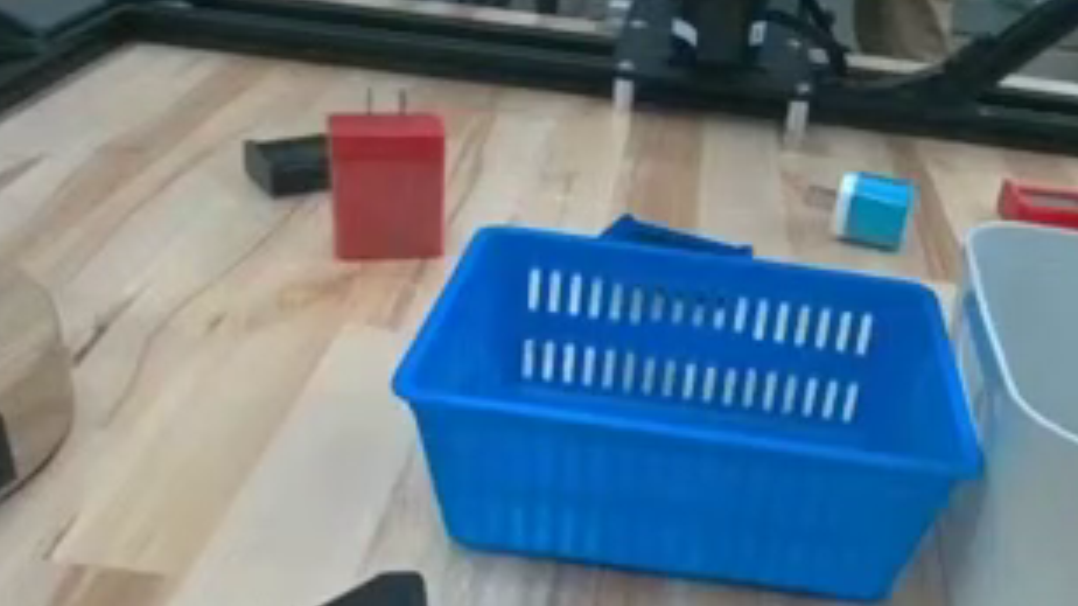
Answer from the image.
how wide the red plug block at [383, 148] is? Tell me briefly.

About 44 millimetres.

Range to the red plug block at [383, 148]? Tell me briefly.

Somewhere near 460 millimetres.

